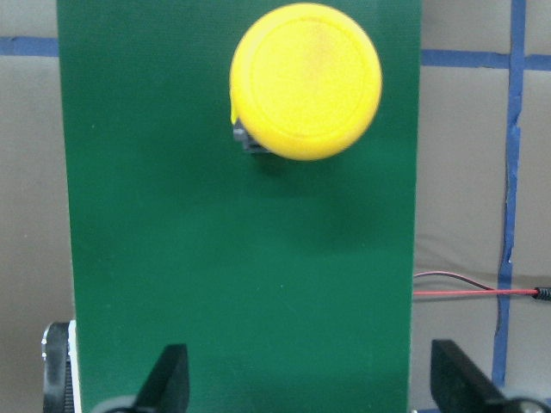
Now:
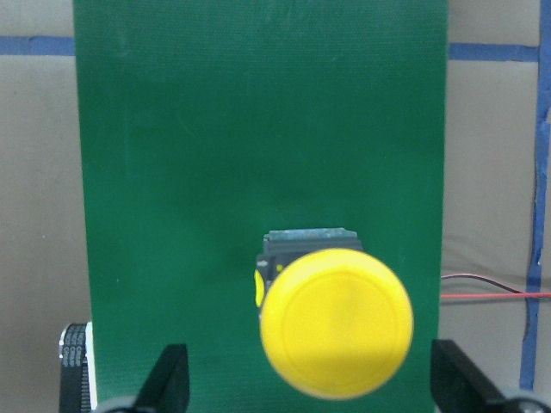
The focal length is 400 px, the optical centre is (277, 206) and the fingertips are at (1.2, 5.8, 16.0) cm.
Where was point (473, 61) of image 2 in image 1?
[448, 67]
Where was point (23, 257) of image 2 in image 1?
[5, 257]
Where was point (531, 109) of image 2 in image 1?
[503, 113]
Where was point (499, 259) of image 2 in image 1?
[472, 257]
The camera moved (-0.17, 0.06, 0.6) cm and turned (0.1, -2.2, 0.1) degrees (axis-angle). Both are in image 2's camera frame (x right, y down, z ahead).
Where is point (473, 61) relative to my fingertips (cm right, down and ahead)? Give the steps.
Match in image 1: (448, 67)
Lens distortion: small
With the camera's turn undone = (448, 67) rotated by (-0.1, 2.2, -0.1) degrees = (466, 65)
Shift in x = 466 − 473 = -7 px, too small to triangulate
Depth by eye ≈ 24.0 cm
Right of the camera = (x − centre x) × depth ÷ focal length = (473 − 277) × 24.0 ÷ 400 = 11.8 cm
Down from the camera = (y − centre y) × depth ÷ focal length = (61 − 206) × 24.0 ÷ 400 = -8.7 cm
Offset = (right, down, depth) − fingertips = (11.8, -8.7, 24.0) − (1.2, 5.8, 16.0) = (10.6, -14.5, 8.0) cm
Would the fingertips close on that exact spot? no
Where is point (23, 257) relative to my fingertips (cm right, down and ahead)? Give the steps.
Match in image 1: (5, 257)
Lens distortion: small
With the camera's turn undone = (5, 257) rotated by (-0.1, 2.2, -0.1) degrees = (27, 257)
Shift in x = 27 − 23 = 4 px, too small to triangulate
Depth by eye ≈ 23.2 cm
Right of the camera = (x − centre x) × depth ÷ focal length = (23 − 277) × 23.2 ÷ 400 = -14.7 cm
Down from the camera = (y − centre y) × depth ÷ focal length = (257 − 206) × 23.2 ÷ 400 = 3.0 cm
Offset = (right, down, depth) − fingertips = (-14.7, 3.0, 23.2) − (1.2, 5.8, 16.0) = (-15.9, -2.8, 7.2) cm
Would the fingertips close on that exact spot? no
